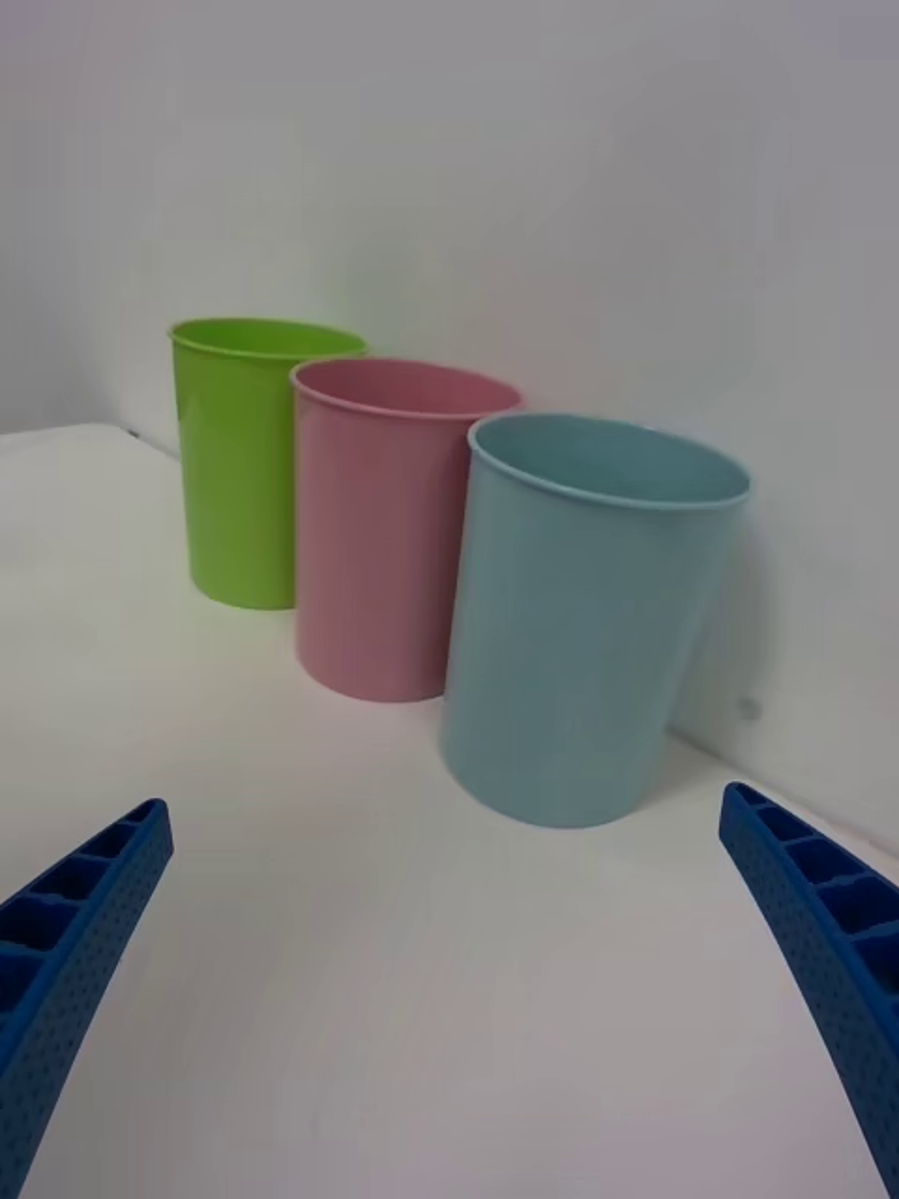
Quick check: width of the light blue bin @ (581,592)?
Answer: 5.5 inches
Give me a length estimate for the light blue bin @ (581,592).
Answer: 10.4 inches
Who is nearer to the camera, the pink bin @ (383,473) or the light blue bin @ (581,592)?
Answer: the light blue bin
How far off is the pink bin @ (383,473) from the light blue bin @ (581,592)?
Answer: 6.2 inches
